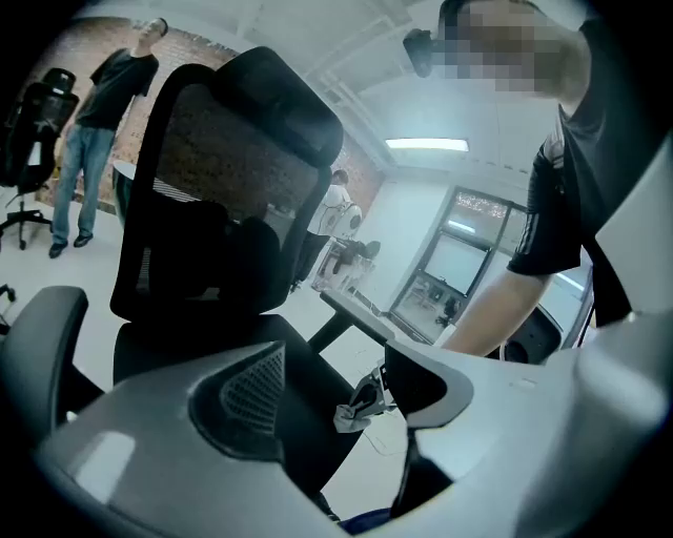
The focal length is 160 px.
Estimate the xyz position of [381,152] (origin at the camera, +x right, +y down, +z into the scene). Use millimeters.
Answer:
(801, -2076, 2461)

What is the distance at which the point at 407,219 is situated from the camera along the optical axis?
2.486 meters

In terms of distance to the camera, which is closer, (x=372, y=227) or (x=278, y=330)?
(x=278, y=330)

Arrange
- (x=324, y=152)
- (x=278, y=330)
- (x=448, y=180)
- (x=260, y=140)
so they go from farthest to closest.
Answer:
(x=448, y=180) > (x=278, y=330) > (x=324, y=152) > (x=260, y=140)

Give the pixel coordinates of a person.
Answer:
(101, 116)

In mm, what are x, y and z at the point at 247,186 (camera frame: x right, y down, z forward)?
(-208, -188, 318)

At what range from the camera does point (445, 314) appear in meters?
2.101

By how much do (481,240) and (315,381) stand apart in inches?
108.82

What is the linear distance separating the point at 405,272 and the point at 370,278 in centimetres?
62.1

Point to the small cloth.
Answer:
[350, 421]

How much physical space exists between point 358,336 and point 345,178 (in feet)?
5.945

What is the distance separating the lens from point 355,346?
4.741 ft

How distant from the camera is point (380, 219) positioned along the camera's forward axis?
2.846 m

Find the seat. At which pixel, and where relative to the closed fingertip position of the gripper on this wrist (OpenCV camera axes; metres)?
(263, 337), offset (-0.223, 0.154, 0.309)

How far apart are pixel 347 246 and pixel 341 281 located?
571mm

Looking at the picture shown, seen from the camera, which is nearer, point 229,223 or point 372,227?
point 229,223

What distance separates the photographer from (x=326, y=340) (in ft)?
1.544

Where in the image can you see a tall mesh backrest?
(221, 158)

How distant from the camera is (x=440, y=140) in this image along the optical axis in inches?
52.57

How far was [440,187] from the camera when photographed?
85.69 inches

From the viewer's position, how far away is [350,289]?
285.8 cm
